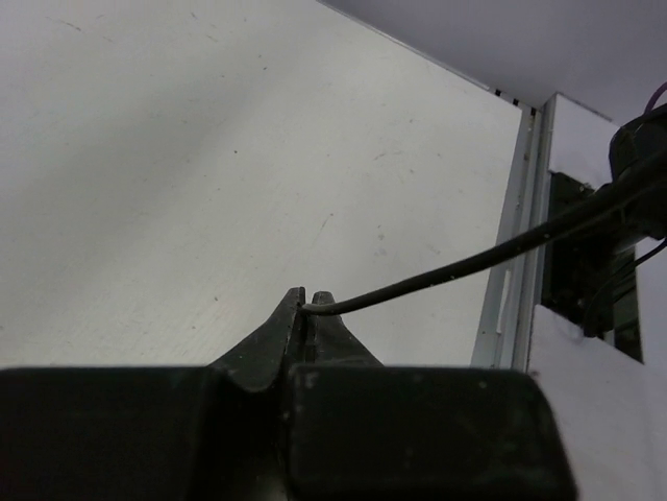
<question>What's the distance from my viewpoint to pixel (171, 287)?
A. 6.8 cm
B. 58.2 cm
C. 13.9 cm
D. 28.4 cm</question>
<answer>D</answer>
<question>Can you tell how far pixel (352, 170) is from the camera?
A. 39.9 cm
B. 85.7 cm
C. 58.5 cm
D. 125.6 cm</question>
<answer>A</answer>
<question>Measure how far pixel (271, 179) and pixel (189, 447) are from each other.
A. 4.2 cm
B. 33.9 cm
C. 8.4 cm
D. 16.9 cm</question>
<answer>B</answer>
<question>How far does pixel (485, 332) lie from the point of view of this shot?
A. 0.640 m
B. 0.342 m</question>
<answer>B</answer>
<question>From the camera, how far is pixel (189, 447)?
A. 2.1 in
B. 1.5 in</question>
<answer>B</answer>
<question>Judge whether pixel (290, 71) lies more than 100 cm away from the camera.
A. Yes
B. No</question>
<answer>B</answer>
